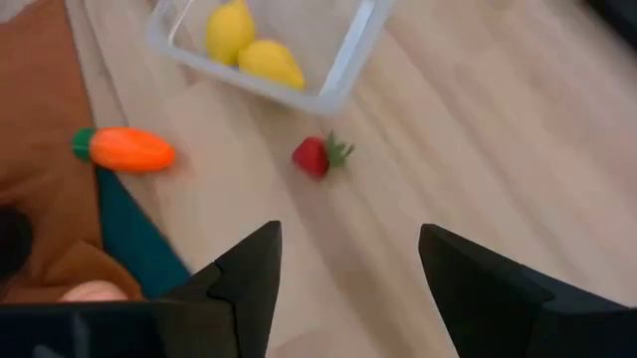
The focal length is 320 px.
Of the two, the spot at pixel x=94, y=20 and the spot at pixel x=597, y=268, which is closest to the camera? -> the spot at pixel x=597, y=268
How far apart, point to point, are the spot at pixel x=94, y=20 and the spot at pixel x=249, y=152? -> 10.1 inches
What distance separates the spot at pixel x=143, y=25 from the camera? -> 13.4 inches
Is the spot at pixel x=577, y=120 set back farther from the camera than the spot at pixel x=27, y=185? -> no
